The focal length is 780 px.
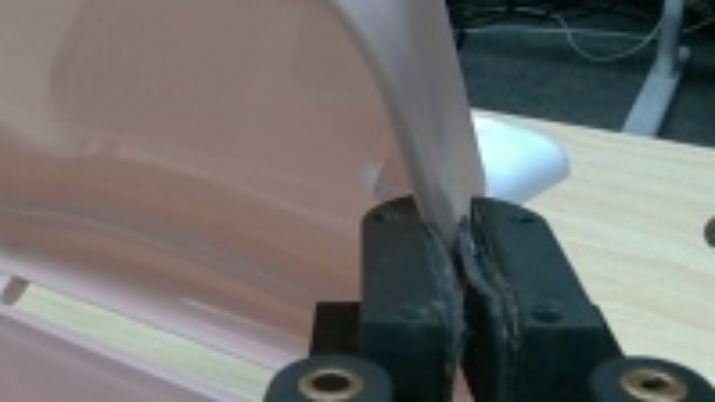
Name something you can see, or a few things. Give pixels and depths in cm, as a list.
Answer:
- lid (159, 12): 15.9 cm

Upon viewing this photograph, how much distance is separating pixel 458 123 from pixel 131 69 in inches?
3.74

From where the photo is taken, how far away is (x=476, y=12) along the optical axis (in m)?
2.10

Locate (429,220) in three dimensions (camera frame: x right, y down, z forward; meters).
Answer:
(0.010, 0.003, 0.106)

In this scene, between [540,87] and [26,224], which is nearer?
[26,224]

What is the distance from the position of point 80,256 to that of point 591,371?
19.2cm

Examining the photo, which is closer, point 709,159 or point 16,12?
point 16,12

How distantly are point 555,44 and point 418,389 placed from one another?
194.1 centimetres

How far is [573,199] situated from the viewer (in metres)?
0.47

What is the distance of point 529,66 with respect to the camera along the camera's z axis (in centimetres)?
184.3

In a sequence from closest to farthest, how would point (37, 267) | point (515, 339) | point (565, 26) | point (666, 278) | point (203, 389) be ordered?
point (515, 339) < point (203, 389) < point (37, 267) < point (666, 278) < point (565, 26)

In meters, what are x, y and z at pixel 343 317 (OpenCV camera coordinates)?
(-0.002, 0.013, 0.090)

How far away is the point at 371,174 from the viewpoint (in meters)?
0.16

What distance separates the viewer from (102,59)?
181 mm

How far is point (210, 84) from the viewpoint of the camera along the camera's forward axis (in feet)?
0.55

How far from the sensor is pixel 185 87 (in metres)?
0.17

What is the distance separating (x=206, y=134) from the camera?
0.604 ft

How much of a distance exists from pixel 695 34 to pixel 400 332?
79.70 inches
